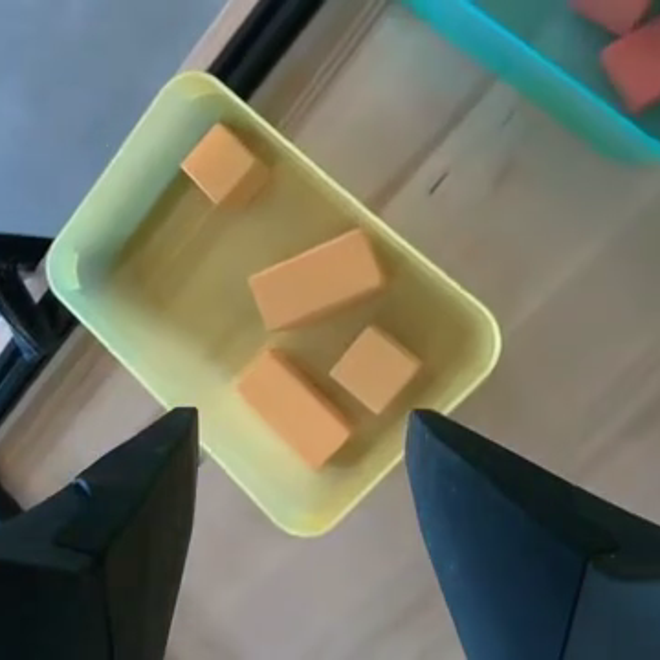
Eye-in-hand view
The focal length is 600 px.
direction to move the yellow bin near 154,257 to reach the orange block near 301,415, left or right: right
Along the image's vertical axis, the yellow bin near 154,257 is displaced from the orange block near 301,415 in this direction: up.
